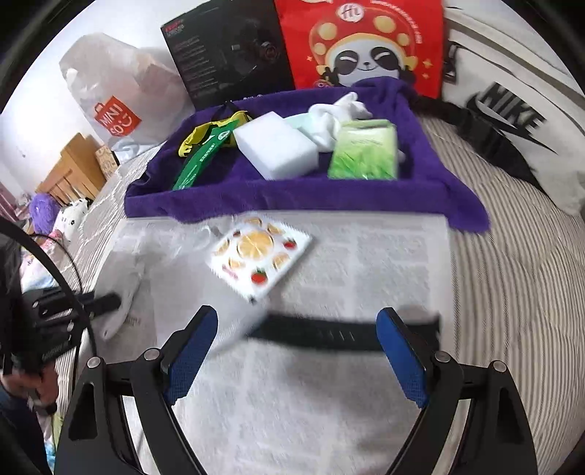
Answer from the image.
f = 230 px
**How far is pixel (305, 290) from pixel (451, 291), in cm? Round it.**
10 centimetres

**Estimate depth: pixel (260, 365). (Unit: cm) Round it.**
13 centimetres

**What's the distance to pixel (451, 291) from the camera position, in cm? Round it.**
13 centimetres

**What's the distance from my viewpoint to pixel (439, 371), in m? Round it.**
0.06 metres

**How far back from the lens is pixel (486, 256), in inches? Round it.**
5 inches

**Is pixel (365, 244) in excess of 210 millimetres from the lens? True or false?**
False

